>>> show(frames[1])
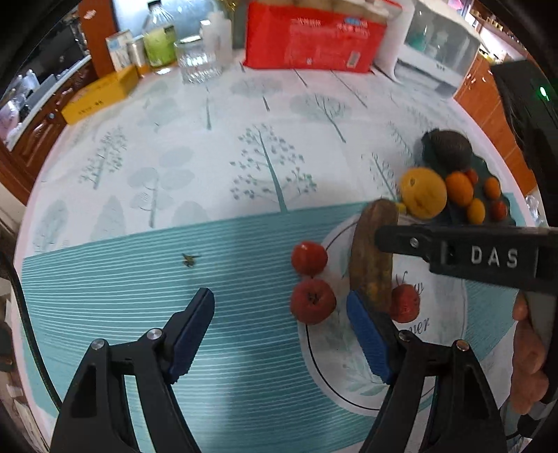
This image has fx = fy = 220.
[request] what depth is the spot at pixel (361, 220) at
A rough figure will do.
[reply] ~0.17 metres
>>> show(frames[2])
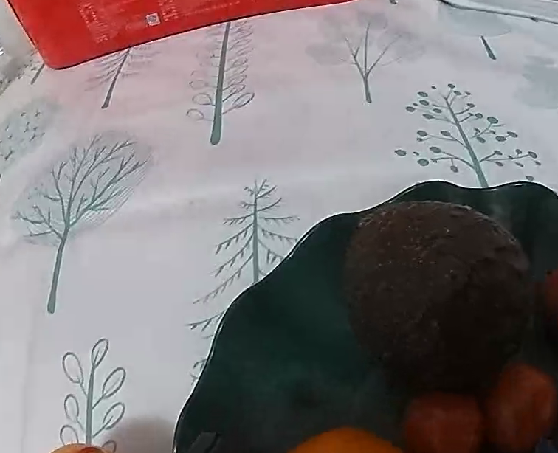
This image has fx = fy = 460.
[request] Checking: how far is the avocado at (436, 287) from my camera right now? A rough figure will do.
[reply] ~0.12 metres
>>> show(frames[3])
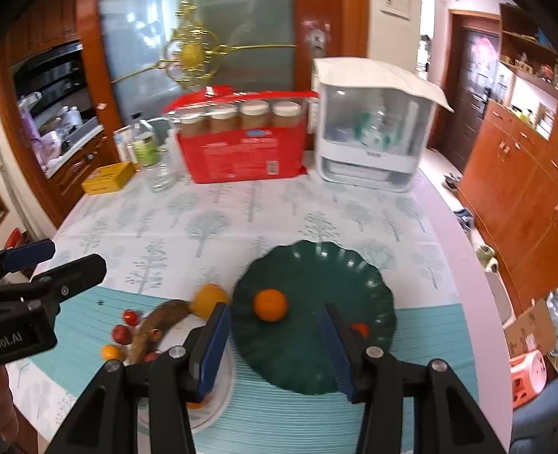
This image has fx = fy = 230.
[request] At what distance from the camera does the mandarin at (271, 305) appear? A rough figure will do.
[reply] ~0.29 metres
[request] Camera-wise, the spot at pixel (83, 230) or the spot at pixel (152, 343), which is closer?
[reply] the spot at pixel (152, 343)
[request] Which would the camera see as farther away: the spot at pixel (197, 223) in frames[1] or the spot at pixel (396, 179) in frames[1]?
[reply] the spot at pixel (396, 179) in frames[1]
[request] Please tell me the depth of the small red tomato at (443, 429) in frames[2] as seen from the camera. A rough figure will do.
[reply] ~0.12 metres
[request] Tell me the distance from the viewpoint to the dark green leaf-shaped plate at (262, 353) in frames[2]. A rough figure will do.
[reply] ~0.16 metres
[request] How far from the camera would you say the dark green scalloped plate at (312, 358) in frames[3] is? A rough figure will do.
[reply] ~0.27 metres
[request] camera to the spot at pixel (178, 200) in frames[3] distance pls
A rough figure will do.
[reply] ~0.52 metres
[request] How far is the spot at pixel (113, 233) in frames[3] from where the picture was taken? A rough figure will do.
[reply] ~0.45 metres
